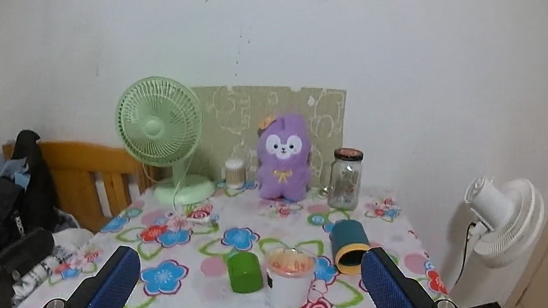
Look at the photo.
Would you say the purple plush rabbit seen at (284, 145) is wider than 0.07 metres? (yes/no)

yes

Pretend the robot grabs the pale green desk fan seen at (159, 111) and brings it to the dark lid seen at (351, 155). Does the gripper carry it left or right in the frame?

right

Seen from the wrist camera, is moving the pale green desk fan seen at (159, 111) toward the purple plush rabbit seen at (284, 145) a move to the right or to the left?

right

